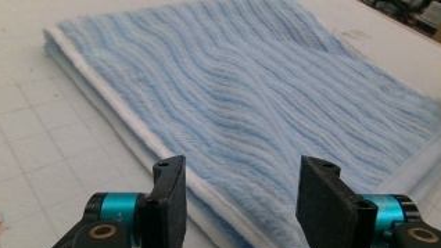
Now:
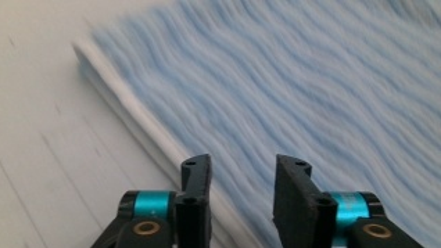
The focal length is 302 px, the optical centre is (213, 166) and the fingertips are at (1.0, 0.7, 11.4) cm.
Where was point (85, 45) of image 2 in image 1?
[52, 30]
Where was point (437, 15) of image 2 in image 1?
[321, 42]
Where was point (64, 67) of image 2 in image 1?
[35, 45]
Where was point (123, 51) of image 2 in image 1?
[80, 35]
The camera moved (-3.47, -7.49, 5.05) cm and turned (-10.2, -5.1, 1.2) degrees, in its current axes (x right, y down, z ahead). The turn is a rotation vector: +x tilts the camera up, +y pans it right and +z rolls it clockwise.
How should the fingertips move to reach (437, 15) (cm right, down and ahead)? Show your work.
Same point in image 1: (321, 42)
Lens distortion: small
Without the rotation = (321, 42) rotated by (10.2, 5.1, -1.2) degrees = (362, -36)
Disparity in x = 362 - 437 = -75 px
Pixels from centre = 362 - 213 = 149 px
Depth = (focal length * move right - pixels from centre * move ahead) / disparity = (302 * (-3.47) - 149 * 5.05) / (-75) = (-1047.94 - 752.45) / (-75) = -1800.39 / (-75) = 24.0 cm
Right of the camera: about 18.0 cm
Down from the camera: about -12.1 cm
Offset = (right, down, depth) - fingertips = (18.0, -12.1, 24.0) - (1.0, 0.7, 11.4) = (17.0, -12.8, 12.6) cm
Is that point where the fingertips would close? no
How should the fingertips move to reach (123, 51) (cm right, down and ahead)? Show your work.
Same point in image 1: (80, 35)
Lens distortion: small
Without the rotation = (80, 35) rotated by (10.2, 5.1, -1.2) degrees = (96, -26)
Disparity in y = -26 - 51 = -77 px
Pixels from centre = -26 - 166 = -192 px
Depth = (focal length * move down - pixels from centre * move ahead) / disparity = (302 * (-7.49) - (-192) * 5.05) / (-77) = (-2261.98 - (-969.6)) / (-77) = -1292.38 / (-77) = 16.8 cm
Right of the camera = (x - centre x) * depth / focal length = (123 - 213) * 16.8 / 302 = -5.0 cm
Down from the camera = (y - centre y) * depth / focal length = (51 - 166) * 16.8 / 302 = -6.4 cm
Offset = (right, down, depth) - fingertips = (-5.0, -6.4, 16.8) - (1.0, 0.7, 11.4) = (-6.0, -7.1, 5.4) cm
Is that point where the fingertips would close? no
